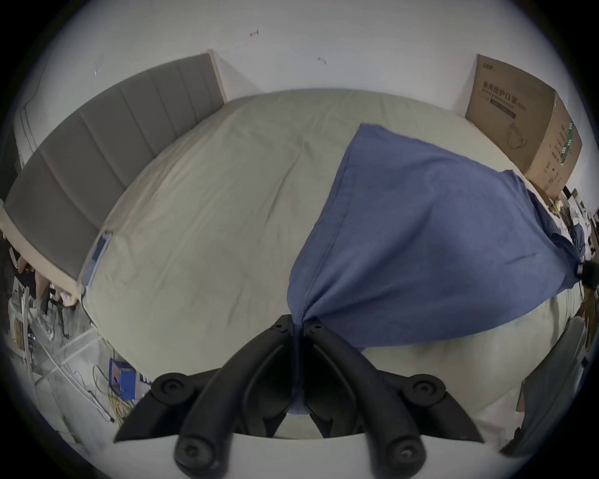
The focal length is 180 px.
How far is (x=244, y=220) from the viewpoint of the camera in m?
0.224

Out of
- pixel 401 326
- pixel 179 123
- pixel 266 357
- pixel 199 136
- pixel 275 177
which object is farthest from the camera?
pixel 179 123

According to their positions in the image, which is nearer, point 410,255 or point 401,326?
point 401,326

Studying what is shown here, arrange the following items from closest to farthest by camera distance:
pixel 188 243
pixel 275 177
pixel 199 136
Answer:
1. pixel 188 243
2. pixel 275 177
3. pixel 199 136

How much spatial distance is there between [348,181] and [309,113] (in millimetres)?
348

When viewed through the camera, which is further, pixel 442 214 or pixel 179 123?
pixel 179 123

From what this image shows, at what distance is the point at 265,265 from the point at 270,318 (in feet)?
0.187

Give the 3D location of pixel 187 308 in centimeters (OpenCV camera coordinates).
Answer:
(-12.5, 7.6, 16.4)

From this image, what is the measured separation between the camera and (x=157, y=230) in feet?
0.776

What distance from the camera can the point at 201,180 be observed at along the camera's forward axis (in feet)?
0.963

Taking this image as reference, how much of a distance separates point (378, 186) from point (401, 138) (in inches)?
8.10

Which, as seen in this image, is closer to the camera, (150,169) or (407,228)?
(407,228)

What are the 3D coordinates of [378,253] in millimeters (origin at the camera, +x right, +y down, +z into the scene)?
(78, 13, 164)

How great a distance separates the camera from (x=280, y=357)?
7.1 cm

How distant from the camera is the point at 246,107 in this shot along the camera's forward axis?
0.584 meters

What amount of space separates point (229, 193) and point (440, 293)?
309 mm

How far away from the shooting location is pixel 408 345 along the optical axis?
12.8 cm

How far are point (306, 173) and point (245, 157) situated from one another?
5.64 inches

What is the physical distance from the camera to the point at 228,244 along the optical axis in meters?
0.206

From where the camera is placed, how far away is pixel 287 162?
288mm

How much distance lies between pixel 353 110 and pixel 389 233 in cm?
48.3

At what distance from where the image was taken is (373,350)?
13.2 centimetres

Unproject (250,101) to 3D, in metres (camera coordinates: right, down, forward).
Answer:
(-0.238, -0.672, 0.666)
